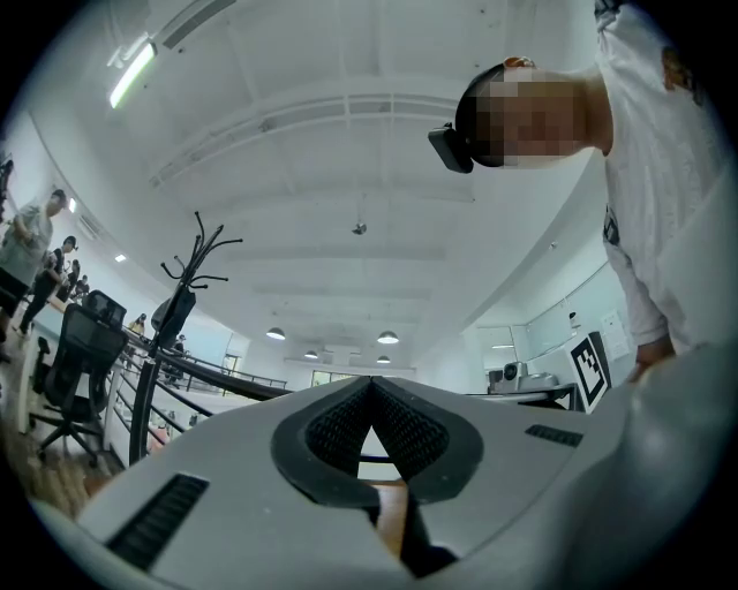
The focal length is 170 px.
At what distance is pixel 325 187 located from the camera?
104.26 inches

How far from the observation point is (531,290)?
2.771m

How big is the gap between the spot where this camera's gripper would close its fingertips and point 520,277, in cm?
287.0

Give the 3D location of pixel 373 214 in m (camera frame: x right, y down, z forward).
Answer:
(0.054, -1.512, 3.085)

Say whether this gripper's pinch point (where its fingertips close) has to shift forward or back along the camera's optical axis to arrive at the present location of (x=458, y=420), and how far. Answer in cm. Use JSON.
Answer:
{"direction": "back", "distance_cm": 5.2}

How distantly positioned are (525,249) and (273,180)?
12.826ft

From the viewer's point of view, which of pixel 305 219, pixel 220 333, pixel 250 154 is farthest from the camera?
pixel 220 333

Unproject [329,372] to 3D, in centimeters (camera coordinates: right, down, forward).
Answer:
(-167.6, 317.1, 671.3)

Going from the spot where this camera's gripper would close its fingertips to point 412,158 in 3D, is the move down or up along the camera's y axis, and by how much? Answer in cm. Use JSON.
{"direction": "up", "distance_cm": 212.3}

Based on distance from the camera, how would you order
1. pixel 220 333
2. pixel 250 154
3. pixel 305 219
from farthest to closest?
pixel 220 333 > pixel 305 219 > pixel 250 154

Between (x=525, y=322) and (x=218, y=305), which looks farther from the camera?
(x=218, y=305)

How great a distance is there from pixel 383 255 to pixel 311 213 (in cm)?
179.2

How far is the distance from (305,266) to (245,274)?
2172mm

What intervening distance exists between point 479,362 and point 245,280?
6843 millimetres

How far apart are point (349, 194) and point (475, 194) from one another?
2206mm

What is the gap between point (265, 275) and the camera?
4.646 m

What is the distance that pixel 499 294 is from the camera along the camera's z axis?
2440 mm

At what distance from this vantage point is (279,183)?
254.1cm

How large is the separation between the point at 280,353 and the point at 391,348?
14.748ft

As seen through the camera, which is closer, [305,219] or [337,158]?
[337,158]

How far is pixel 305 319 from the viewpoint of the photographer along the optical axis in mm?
6141

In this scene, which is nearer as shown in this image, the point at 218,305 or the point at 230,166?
the point at 230,166

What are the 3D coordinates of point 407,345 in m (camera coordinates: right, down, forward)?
(1.459, 1.934, 6.576)

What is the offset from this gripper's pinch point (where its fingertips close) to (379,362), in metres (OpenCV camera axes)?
(0.374, 2.560, 6.440)

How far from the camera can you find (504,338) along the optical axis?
3667 millimetres

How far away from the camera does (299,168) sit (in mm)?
2337

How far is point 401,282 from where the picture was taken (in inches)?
183.39
